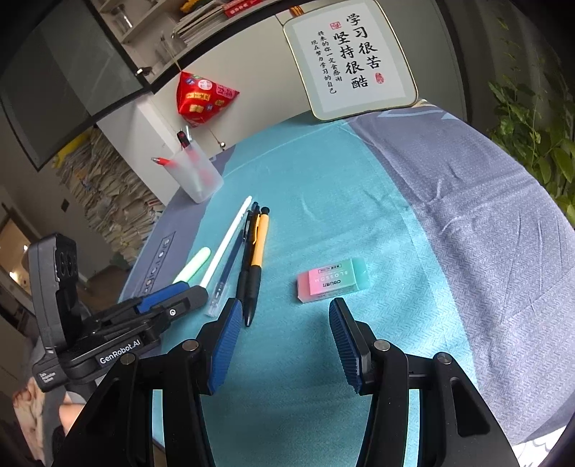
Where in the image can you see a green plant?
(532, 119)

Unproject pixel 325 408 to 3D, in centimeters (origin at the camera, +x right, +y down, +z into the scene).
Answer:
(2.2, 8.9, 9.5)

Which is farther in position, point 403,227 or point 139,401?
point 403,227

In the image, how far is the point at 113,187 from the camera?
0.902 metres

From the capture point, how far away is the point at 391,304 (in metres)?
0.118

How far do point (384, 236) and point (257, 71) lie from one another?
2.178ft

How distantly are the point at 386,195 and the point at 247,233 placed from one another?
13.6cm

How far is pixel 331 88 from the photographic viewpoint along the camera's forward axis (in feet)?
1.000

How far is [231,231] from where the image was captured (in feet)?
0.786

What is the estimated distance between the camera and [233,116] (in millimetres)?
640

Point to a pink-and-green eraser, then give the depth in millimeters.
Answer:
(332, 280), 137 millimeters

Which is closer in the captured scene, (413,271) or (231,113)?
(413,271)

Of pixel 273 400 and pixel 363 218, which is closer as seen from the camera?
pixel 273 400

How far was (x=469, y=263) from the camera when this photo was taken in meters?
0.103

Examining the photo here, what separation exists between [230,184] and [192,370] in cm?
32.6

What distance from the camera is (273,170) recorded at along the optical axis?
1.000 feet

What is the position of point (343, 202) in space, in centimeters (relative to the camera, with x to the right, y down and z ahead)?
(5.2, -3.9, 19.5)

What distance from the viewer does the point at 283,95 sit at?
58.3cm

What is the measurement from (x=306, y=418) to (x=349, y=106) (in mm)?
405
